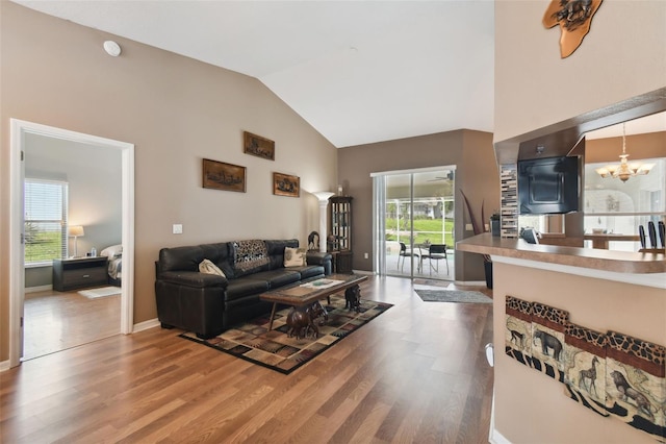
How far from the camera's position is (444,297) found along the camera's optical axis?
465cm

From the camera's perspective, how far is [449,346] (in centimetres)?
283

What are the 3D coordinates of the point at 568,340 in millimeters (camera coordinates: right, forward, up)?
(1004, 1199, -503)

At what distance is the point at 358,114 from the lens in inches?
221

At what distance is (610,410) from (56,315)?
5.41 metres

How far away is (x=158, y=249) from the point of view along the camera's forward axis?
137 inches

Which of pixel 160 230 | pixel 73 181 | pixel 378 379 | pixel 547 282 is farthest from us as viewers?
pixel 73 181

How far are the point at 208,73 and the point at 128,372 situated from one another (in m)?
3.81

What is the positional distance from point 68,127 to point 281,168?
3136 millimetres

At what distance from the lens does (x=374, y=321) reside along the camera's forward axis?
3.55 meters

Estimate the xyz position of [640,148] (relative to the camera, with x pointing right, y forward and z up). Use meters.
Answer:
(4.40, 4.03, 1.05)

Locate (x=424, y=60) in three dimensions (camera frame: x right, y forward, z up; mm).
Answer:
(1275, 3943, 2252)

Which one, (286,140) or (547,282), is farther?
(286,140)

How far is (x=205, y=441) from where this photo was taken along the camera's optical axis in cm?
159

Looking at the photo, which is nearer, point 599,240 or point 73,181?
point 599,240

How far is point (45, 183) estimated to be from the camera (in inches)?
208

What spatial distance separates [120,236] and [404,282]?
632 cm

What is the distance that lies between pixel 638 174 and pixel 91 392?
236 inches

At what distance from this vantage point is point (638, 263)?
82cm

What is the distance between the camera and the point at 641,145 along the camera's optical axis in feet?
13.2

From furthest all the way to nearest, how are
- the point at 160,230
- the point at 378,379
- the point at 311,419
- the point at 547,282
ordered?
1. the point at 160,230
2. the point at 378,379
3. the point at 311,419
4. the point at 547,282

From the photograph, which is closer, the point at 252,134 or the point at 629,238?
the point at 629,238

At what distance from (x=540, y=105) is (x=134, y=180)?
3807 mm
